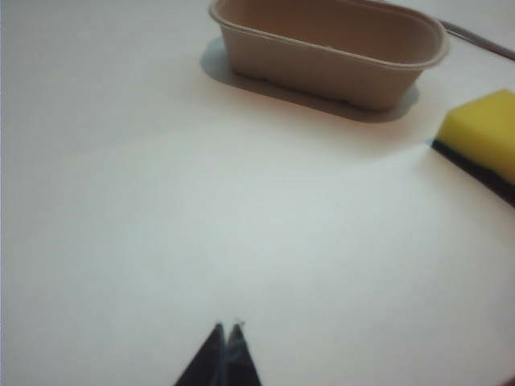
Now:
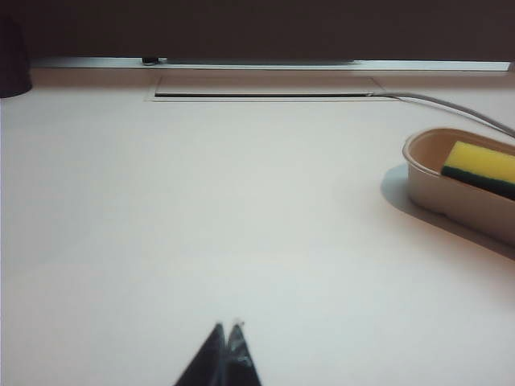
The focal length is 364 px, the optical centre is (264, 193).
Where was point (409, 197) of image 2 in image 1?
[232, 67]
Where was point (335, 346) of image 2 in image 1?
[141, 244]
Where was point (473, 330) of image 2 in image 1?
[291, 190]
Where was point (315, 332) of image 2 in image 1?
[116, 236]
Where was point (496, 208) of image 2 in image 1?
[308, 59]
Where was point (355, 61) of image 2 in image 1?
out of view
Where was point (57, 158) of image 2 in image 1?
out of view
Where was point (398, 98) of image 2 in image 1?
out of view
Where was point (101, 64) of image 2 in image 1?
out of view
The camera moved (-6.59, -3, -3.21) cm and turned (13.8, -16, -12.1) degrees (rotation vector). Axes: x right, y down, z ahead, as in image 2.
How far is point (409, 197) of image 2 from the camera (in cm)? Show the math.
In image 1: (232, 67)
Lens distortion: small
Without the rotation = (232, 67) rotated by (-13.8, 16, 12.1) degrees = (351, 164)
Shift in x = 351 - 409 = -58 px
Pixels from centre = 351 - 264 = 87 px
Depth = (focal length * move right - pixels from centre * move ahead) / shift = (364 * (-6.59) - 87 * (-3.21)) / (-58) = (-2398.76 - (-279.27)) / (-58) = -2119.49 / (-58) = 36.5 cm
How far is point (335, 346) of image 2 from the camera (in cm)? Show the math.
In image 1: (141, 244)
Lens distortion: small
Without the rotation = (141, 244) rotated by (-13.8, 16, 12.1) degrees = (226, 315)
Shift in x = 226 - 335 = -109 px
Pixels from centre = 226 - 264 = -38 px
Depth = (focal length * move right - pixels from centre * move ahead) / shift = (364 * (-6.59) - (-38) * (-3.21)) / (-109) = (-2398.76 - 121.98) / (-109) = -2520.74 / (-109) = 23.1 cm
